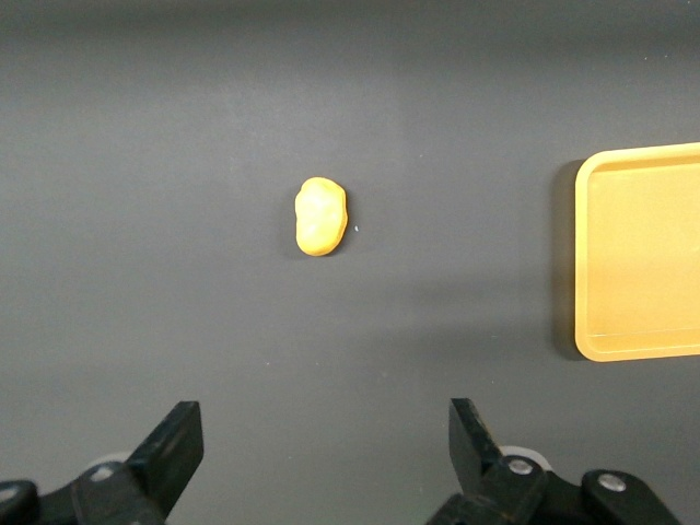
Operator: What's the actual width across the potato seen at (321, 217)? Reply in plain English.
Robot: To fit around the potato seen at (321, 217), the fingers should spread 2.4 in.
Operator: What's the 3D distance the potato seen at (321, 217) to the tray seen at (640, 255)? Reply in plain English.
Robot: The distance separating the potato seen at (321, 217) and the tray seen at (640, 255) is roughly 16.0 in.
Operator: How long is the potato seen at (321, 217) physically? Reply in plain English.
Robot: The length of the potato seen at (321, 217) is about 3.6 in.
